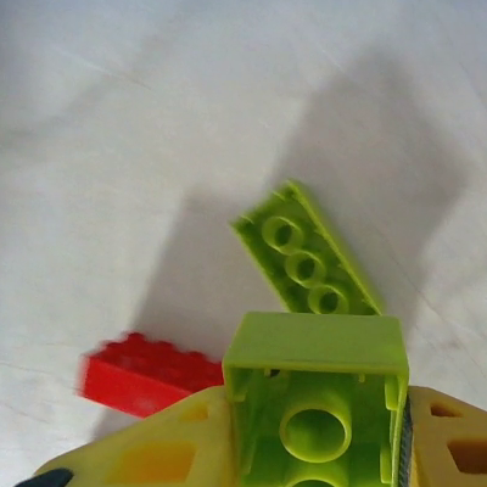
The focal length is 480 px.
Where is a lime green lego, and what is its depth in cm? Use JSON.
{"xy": [317, 382], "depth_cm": 8.7}
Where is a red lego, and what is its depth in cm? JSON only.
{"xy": [139, 375], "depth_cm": 19.7}
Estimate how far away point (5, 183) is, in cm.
24.1
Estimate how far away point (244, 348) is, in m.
0.086
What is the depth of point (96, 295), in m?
0.234
